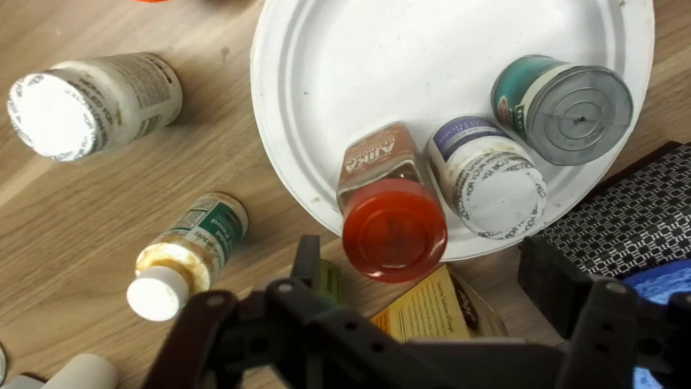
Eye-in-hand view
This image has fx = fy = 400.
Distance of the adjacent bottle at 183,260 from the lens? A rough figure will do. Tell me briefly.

It's roughly 21 centimeters from the lens.

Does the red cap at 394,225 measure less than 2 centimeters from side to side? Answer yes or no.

No

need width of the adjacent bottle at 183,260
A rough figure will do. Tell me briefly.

About 4 centimeters across.

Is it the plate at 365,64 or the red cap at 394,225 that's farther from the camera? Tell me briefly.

I think the plate.

